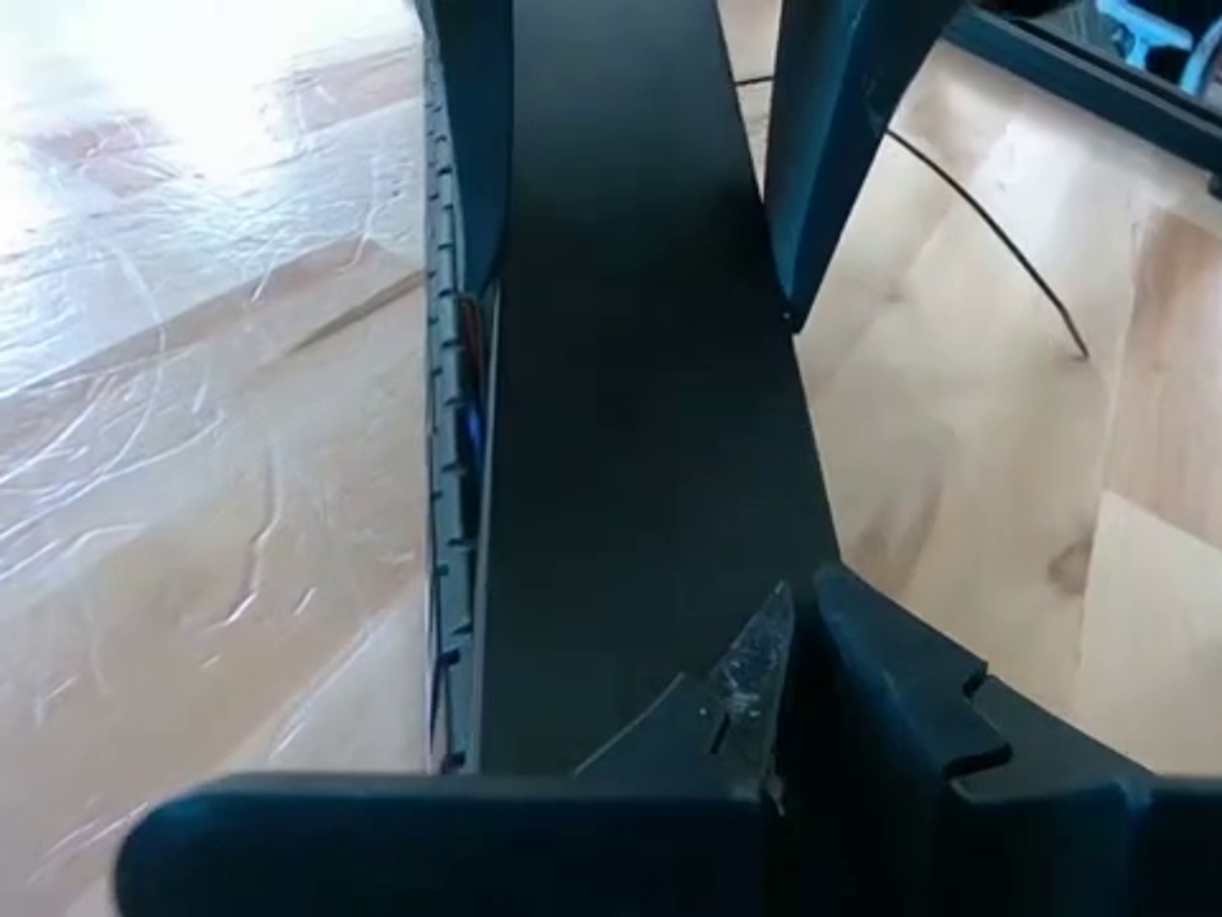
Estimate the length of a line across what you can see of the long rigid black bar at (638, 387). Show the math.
Physical span ≈ 4.7 cm
Edges: (494, 379), (804, 398)
Span in pixels = √((804 - 494)² + (398 - 379)²) = 311 px
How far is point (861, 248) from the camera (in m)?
0.305
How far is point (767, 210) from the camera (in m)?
0.155
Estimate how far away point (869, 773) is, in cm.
7.7
